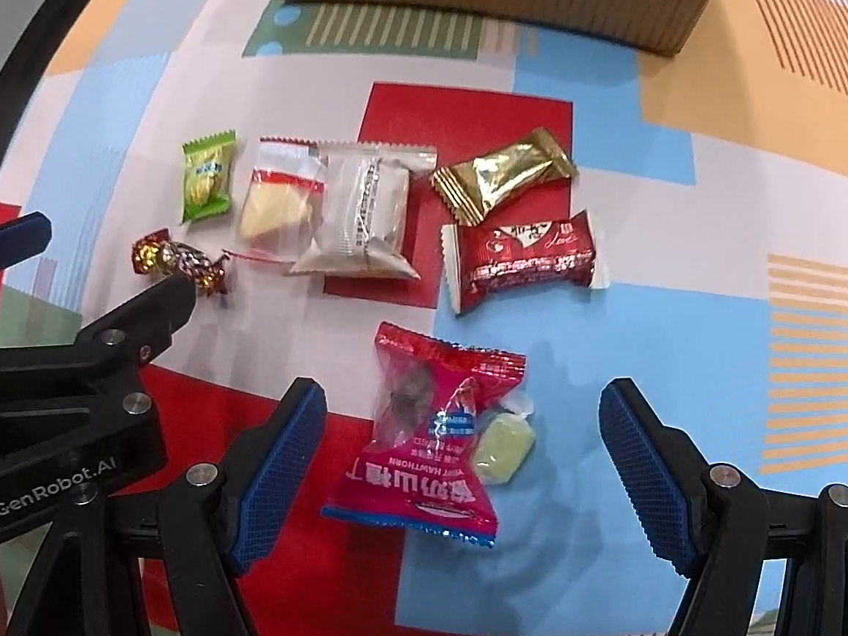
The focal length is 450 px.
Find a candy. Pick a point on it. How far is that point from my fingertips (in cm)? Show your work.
Where the fingertips would meet: at (466, 383), depth ≈ 12.9 cm
Candy: at (483, 259), depth ≈ 16.0 cm
Ahead = object depth - fingertip depth = 16.0 - 12.9 = 3.1 cm
Right of the fingertips ≈ 0.6 cm
Down from the fingertips ≈ -3.7 cm
Straight-line distance = √(ahead² + right² + down²) = √(3.1² + 0.6² + (-3.7)²) = 4.9 cm
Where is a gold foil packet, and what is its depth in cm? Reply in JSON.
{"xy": [475, 187], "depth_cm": 17.6}
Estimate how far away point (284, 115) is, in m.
0.20
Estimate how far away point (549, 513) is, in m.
0.15
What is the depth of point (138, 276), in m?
0.18
